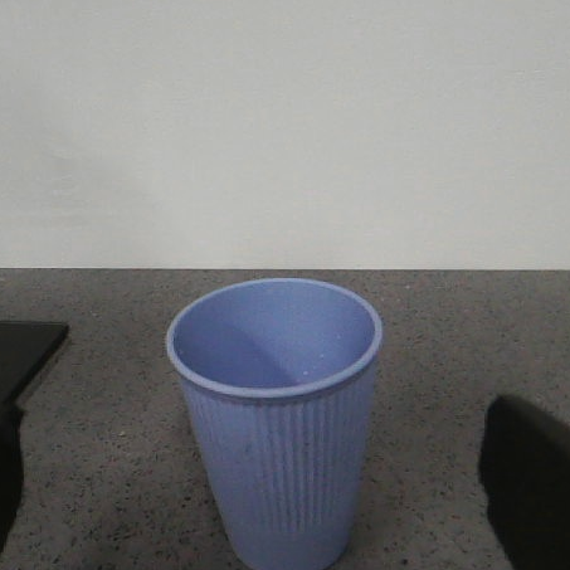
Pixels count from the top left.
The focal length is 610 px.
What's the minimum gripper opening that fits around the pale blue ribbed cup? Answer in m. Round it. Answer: roughly 0.07 m
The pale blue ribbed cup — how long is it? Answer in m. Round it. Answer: roughly 0.12 m
